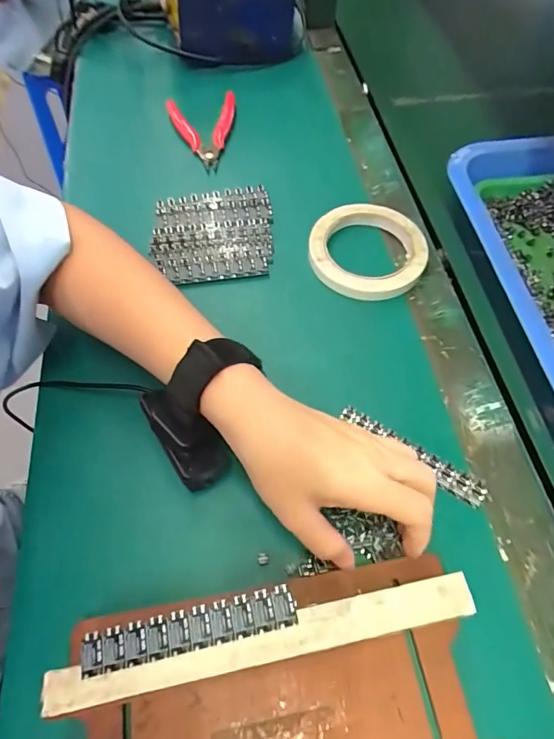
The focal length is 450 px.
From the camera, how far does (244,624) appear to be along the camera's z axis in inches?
9.08

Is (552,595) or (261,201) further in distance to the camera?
(261,201)

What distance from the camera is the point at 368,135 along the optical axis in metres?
0.50

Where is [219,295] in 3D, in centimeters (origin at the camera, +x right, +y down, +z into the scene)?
(-5.3, -6.7, 40.9)

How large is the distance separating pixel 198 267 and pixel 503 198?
300mm

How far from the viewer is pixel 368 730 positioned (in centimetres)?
23.4

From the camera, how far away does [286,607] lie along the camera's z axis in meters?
0.23

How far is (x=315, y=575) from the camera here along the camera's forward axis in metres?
0.27

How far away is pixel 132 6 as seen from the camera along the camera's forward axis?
0.56 meters

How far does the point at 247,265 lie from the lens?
1.274 feet

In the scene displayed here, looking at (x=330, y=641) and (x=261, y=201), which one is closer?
(x=330, y=641)

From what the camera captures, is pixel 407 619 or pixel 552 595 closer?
pixel 407 619

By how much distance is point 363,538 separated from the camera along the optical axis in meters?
0.28

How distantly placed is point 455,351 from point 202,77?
0.48 meters

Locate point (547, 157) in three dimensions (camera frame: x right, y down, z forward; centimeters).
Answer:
(27.2, -21.3, 45.0)

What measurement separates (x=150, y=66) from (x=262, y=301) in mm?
386

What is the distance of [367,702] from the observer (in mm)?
239

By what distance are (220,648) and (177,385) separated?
138mm

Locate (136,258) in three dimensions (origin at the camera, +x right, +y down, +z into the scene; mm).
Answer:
(-93, -74, 297)

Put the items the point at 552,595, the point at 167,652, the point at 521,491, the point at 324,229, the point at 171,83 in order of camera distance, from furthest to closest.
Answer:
the point at 171,83, the point at 324,229, the point at 521,491, the point at 552,595, the point at 167,652

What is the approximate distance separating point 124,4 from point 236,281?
0.43 m

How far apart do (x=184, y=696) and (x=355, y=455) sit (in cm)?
16.0

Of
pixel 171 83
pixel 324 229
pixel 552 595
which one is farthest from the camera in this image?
pixel 171 83
